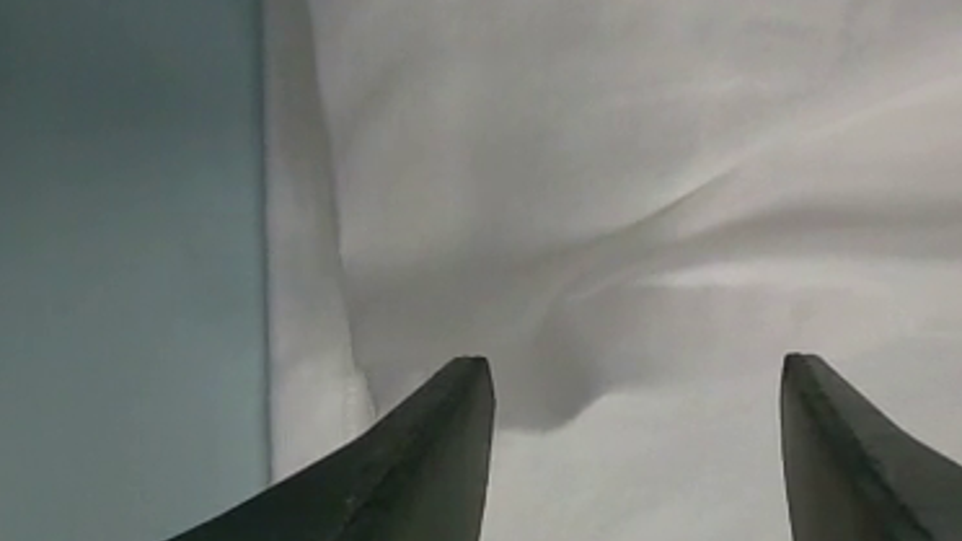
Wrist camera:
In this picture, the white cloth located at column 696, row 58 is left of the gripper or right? Right.
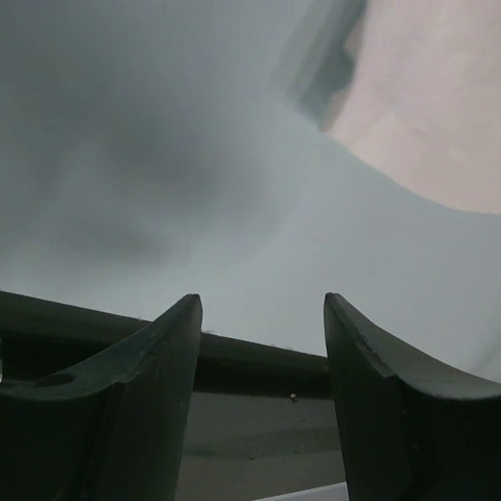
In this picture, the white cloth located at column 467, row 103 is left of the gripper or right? Right.
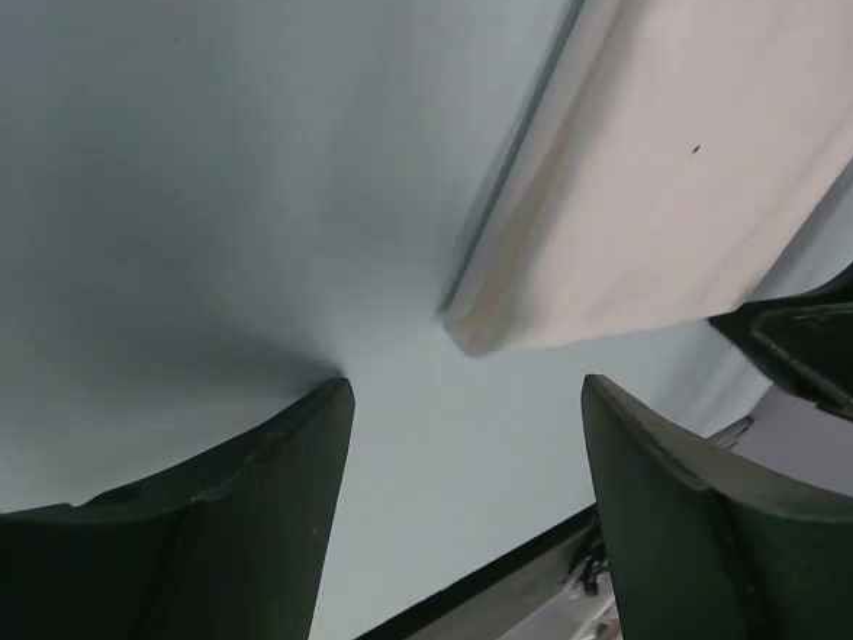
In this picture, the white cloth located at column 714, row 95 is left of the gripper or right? Right.
